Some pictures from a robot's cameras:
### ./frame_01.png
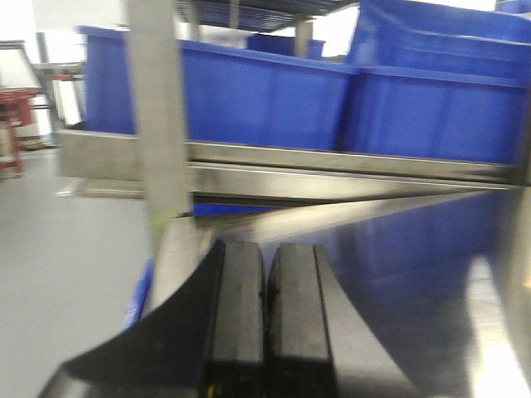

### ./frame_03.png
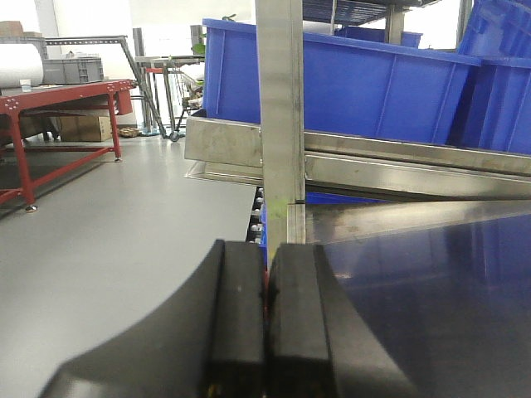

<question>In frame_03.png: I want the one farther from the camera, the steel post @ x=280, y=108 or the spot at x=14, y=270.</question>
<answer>the spot at x=14, y=270</answer>
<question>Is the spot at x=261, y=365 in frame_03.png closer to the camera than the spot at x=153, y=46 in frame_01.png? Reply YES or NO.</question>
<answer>YES</answer>
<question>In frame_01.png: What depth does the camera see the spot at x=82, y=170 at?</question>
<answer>0.584 m</answer>
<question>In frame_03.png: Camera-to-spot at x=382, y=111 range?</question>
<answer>0.705 m</answer>
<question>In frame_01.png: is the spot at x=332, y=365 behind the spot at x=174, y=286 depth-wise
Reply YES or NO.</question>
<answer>NO</answer>
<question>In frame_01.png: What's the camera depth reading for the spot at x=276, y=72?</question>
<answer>0.705 m</answer>
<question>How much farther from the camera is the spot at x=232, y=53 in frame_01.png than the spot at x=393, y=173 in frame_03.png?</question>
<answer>0.099 m</answer>
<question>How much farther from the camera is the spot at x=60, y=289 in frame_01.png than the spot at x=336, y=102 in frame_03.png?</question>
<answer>1.775 m</answer>
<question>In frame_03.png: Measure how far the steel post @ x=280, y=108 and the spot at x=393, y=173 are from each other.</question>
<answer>0.186 m</answer>
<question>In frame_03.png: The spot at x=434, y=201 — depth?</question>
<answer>0.580 m</answer>
